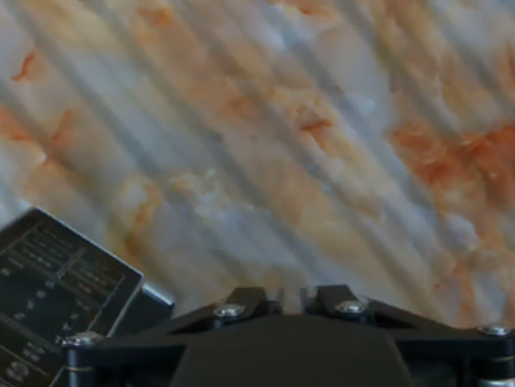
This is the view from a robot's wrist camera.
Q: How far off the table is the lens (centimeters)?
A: It's 43.9 centimetres up.
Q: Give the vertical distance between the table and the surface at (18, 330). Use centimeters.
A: Its height is 15.2 centimetres.
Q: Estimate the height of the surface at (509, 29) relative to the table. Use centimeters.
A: Its height is 0.0 centimetres.
